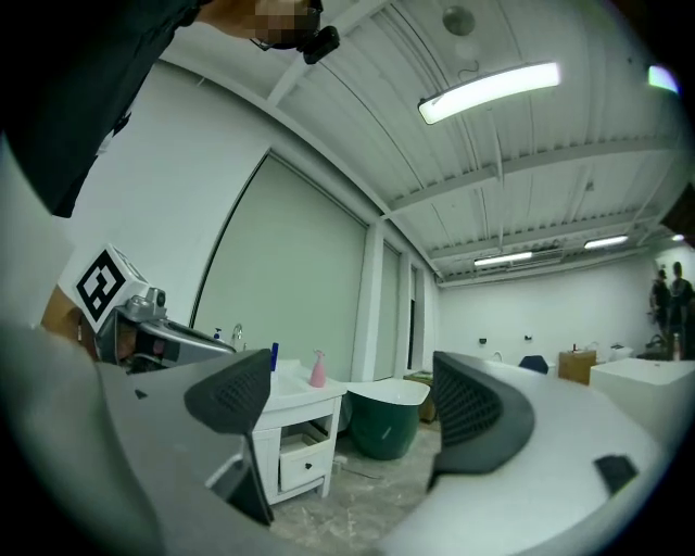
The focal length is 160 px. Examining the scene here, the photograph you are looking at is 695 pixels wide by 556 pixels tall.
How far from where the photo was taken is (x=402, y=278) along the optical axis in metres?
2.802

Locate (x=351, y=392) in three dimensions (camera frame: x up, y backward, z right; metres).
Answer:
(-0.795, -0.970, 0.019)

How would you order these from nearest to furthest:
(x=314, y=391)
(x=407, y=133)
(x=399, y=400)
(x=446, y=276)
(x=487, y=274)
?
(x=314, y=391), (x=407, y=133), (x=399, y=400), (x=487, y=274), (x=446, y=276)

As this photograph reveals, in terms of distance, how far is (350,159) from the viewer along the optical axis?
166.1 cm

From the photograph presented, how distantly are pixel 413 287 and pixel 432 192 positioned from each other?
2.072 m

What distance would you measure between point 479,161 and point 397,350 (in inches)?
108.30

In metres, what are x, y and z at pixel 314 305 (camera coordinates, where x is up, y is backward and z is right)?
(-0.284, -1.479, -0.313)

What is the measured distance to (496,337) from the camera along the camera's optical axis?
2968mm

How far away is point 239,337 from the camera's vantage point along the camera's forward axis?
0.701 m

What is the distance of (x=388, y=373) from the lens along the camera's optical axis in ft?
7.107

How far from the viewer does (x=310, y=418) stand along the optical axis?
0.595 m

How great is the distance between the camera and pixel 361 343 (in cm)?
174.4

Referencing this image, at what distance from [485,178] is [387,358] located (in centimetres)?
261.4

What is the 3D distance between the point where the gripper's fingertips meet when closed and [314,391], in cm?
74.3

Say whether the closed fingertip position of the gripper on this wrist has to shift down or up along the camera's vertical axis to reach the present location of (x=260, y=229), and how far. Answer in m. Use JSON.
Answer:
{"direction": "up", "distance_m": 0.413}

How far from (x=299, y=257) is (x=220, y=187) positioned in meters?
0.827

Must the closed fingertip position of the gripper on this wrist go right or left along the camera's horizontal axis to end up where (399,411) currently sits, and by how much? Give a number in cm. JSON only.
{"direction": "right", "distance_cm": 33.0}

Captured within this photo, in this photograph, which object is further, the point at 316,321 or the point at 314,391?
the point at 316,321

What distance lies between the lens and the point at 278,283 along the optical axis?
49.23 inches

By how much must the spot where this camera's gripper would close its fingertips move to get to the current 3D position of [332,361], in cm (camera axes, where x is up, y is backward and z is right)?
(-80.7, -141.5, -14.8)

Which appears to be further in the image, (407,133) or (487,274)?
(487,274)

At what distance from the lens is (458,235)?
2.675 m

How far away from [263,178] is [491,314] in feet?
16.613

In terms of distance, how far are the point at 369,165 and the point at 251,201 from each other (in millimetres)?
1378

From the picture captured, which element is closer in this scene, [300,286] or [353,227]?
[300,286]

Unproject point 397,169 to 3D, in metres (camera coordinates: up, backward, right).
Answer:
(1.259, -1.730, 0.594)

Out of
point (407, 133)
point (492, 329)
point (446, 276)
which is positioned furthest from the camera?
point (446, 276)
